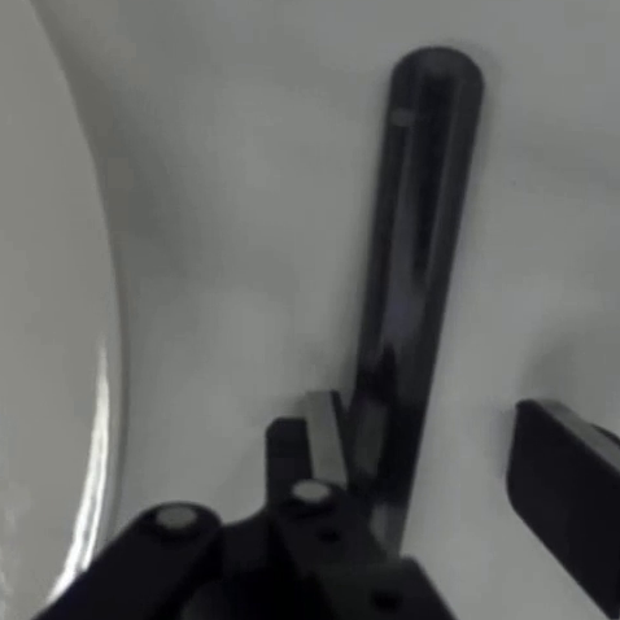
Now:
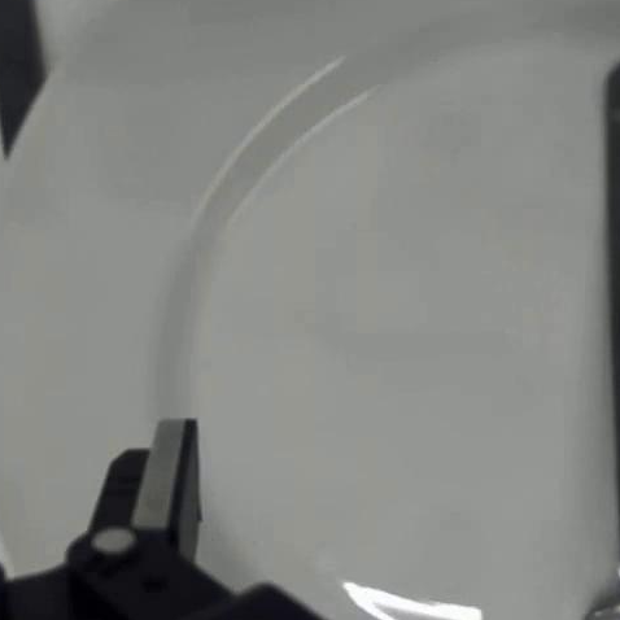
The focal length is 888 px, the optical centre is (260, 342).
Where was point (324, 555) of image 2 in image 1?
out of view
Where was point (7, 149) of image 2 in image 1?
out of view
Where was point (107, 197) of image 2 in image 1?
out of view
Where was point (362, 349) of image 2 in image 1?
out of view
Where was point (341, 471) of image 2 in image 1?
out of view
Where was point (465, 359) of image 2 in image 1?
out of view
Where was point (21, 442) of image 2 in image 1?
out of view
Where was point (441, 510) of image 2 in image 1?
out of view
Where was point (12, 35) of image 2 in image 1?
out of view
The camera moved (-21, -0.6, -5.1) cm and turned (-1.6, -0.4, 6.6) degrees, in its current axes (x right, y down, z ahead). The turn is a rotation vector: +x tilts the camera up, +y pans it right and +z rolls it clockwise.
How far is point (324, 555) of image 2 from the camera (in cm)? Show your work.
In image 1: out of view, so can't triangulate
Estimated depth ~ 22.7 cm
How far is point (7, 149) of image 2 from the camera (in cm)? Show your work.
In image 1: out of view, so can't triangulate
Estimated depth ~ 20.8 cm
